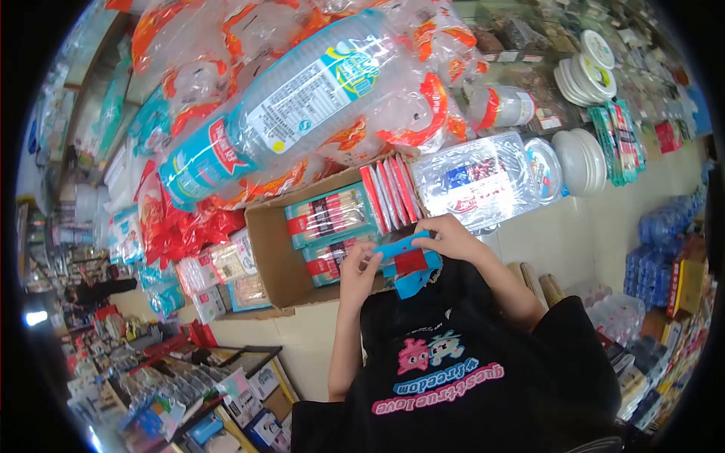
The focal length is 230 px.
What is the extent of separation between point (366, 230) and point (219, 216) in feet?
1.33

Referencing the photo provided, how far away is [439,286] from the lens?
17.18 inches

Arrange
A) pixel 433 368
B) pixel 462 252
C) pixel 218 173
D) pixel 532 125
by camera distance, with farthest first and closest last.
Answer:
1. pixel 532 125
2. pixel 462 252
3. pixel 218 173
4. pixel 433 368

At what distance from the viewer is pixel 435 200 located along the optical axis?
1.587 ft

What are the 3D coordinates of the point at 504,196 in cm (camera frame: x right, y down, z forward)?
(29.9, -5.7, 45.4)

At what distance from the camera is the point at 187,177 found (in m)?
0.27

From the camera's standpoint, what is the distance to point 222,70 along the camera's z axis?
229 millimetres

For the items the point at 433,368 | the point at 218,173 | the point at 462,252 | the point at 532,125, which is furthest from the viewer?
the point at 532,125

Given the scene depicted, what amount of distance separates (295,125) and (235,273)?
0.55 metres

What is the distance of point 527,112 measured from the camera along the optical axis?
1.560 feet

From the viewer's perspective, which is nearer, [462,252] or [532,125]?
[462,252]

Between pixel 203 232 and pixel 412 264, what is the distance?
55.2cm

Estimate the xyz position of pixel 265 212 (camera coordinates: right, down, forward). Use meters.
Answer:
(-0.273, -0.026, 0.564)

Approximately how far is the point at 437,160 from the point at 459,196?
9.1 cm

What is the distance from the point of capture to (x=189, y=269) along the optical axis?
57.6 centimetres

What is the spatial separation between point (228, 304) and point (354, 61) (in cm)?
83.5

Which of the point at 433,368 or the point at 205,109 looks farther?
the point at 205,109

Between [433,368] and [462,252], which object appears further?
[462,252]

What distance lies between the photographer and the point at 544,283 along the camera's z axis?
3.401 feet

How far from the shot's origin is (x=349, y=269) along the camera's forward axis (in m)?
0.36

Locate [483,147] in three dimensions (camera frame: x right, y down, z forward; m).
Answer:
(0.256, -0.167, 0.457)

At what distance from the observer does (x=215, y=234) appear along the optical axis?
54.5 cm

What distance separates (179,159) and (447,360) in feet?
1.57
